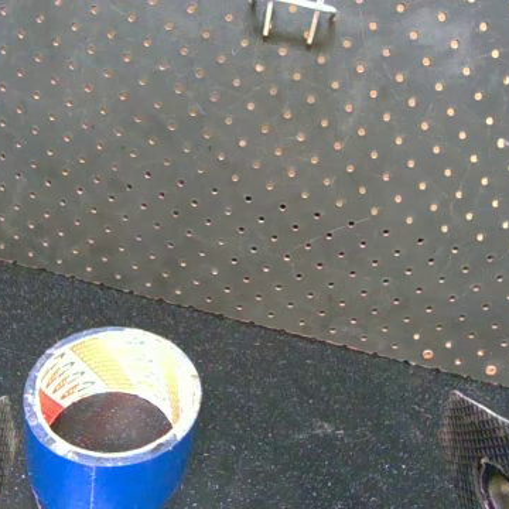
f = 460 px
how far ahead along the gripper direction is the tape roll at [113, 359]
Roughly 13.8 centimeters ahead of the tips.
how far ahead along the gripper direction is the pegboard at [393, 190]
Roughly 23.1 centimeters ahead of the tips.
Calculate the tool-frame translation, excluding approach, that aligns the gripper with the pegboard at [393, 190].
To center the pegboard at [393, 190] on the tool axis, the gripper moves 10.8 centimeters to the right and 3.5 centimeters down.
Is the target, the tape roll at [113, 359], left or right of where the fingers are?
That's left.
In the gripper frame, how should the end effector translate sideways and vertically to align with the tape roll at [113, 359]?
It's 7.1 centimeters to the left and 10.8 centimeters down.
